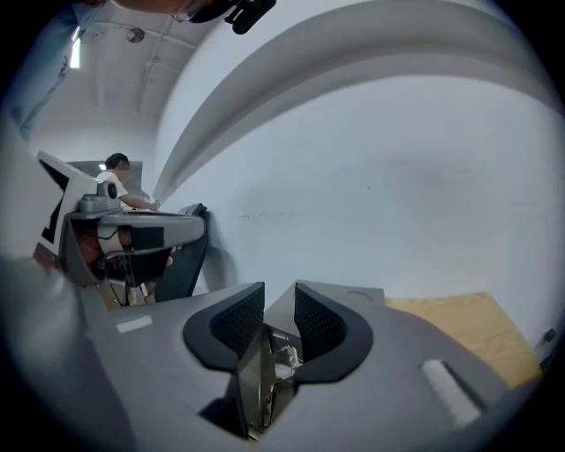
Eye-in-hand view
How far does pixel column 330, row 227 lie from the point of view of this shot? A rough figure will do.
The camera is separated from pixel column 330, row 227 by 37 centimeters.

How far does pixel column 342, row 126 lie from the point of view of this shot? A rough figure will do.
The camera is separated from pixel column 342, row 126 by 31 centimeters.

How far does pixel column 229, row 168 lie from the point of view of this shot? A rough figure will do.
The camera is separated from pixel column 229, row 168 by 59 centimeters.

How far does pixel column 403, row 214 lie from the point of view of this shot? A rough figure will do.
The camera is separated from pixel column 403, row 214 by 26 centimeters.

